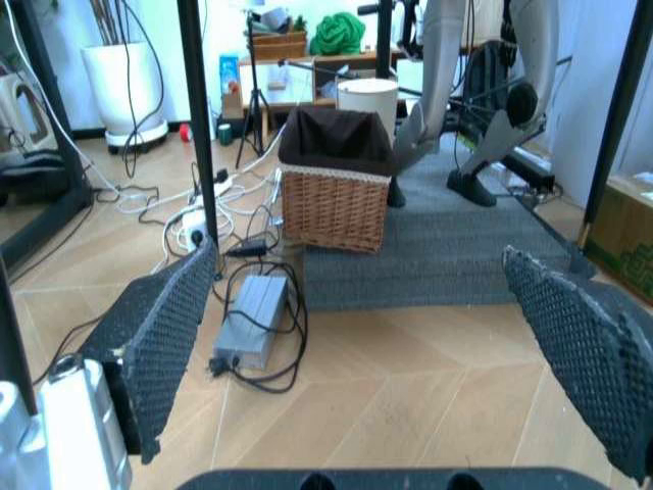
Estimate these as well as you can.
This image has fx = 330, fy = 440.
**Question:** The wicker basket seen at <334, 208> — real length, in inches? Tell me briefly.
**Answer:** 12 inches end to end.

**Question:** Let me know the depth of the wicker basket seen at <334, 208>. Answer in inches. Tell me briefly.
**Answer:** Its depth is about 37 inches.

